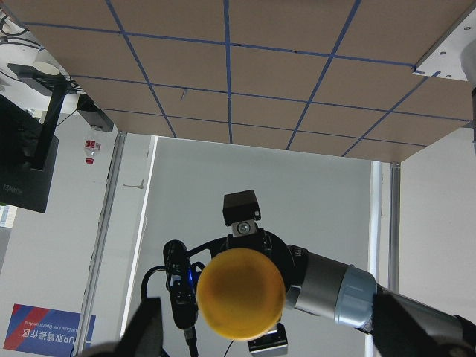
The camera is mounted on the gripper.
1. how much do we shift the wrist sideways to center the fingers on the yellow cap at pixel (x=239, y=294)
left 0.012 m
2. would 0.2 m of forward travel leave the gripper short of the yellow cap at pixel (x=239, y=294)
A. Yes
B. No
B.
